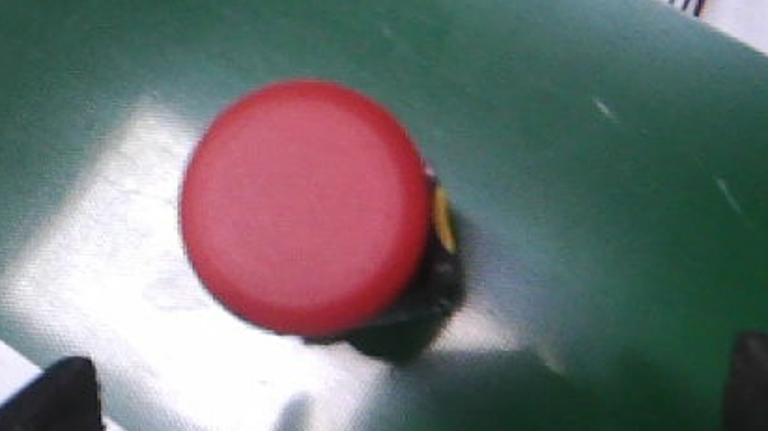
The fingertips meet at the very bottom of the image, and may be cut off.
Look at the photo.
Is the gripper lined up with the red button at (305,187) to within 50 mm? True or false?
true
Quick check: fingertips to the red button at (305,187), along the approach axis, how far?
0.5 in more.
